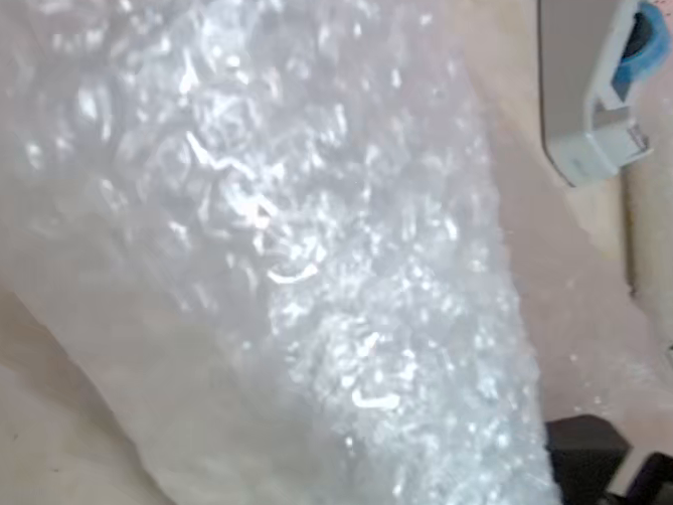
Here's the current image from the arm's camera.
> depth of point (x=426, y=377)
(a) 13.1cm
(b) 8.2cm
a
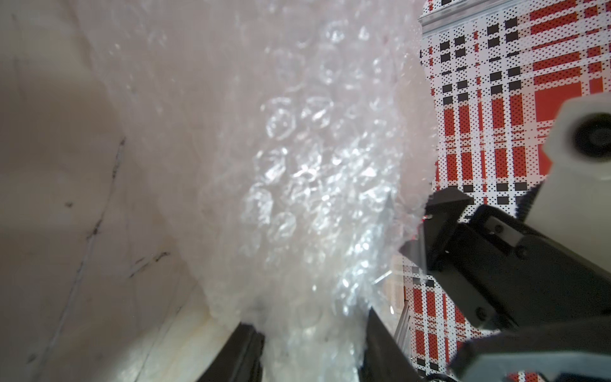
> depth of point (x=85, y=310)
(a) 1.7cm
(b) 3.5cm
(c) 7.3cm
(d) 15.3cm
c
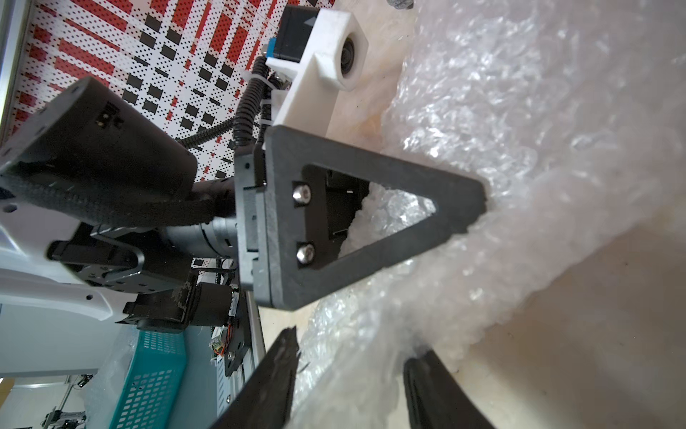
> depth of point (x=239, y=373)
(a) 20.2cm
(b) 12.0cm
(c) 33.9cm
c
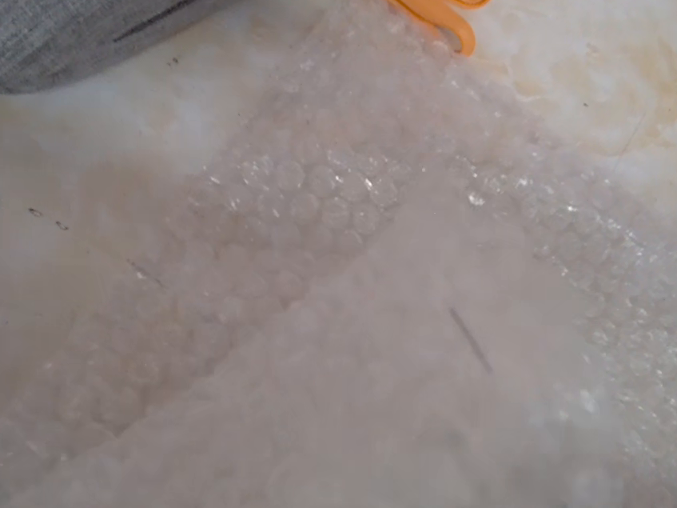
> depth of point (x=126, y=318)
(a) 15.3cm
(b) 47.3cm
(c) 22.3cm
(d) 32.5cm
a
